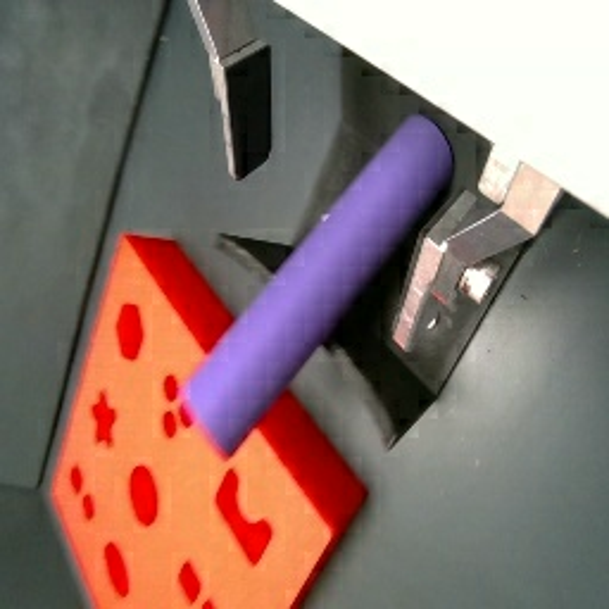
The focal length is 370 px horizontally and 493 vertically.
Prompt: The surface at x=588, y=327 from the surface at x=315, y=198, distance? Use metres. Digits only.
Response: 0.157

Prompt: Find the depth of the surface at x=555, y=220. Use metres. Digits only.
Response: 0.180

Prompt: Check: the surface at x=34, y=479 nearer than 0.3 m to camera? Write 1 for yes and 0 for no.
Response: 0

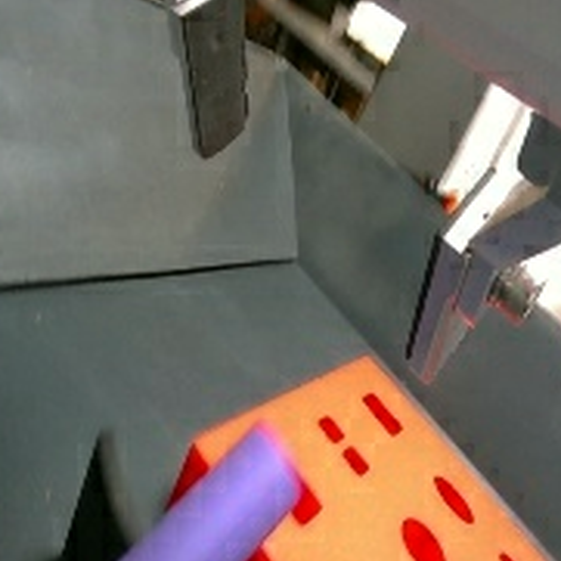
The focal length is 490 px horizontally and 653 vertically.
Prompt: The surface at x=60, y=488 from the surface at x=134, y=26, distance? Use metres. Digits only.
Response: 0.340

Prompt: Find the depth of the surface at x=330, y=379. Use metres. Digits only.
Response: 0.396

Prompt: Check: the surface at x=60, y=488 nearer than 0.7 m to camera? Write 1 for yes and 0 for no.
Response: 1

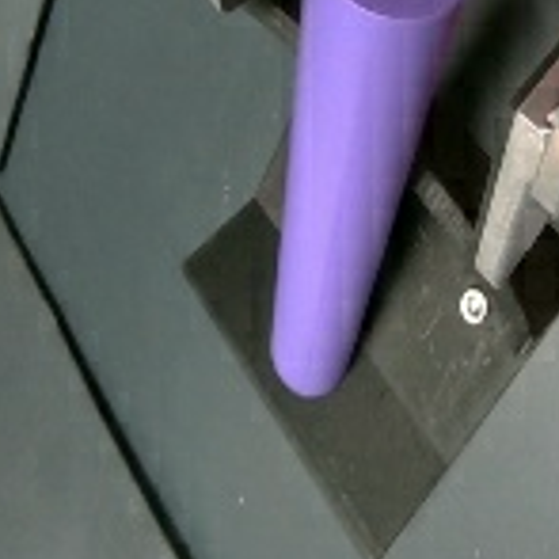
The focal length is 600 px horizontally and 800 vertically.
Prompt: The surface at x=446, y=431 from the surface at x=112, y=176, distance? Use metres. Digits only.
Response: 0.212

Prompt: Find the depth of the surface at x=446, y=431. Use metres. Digits only.
Response: 0.226

Prompt: Check: the surface at x=55, y=249 nearer than 0.66 m to camera? Write 1 for yes and 0 for no.
Response: 1

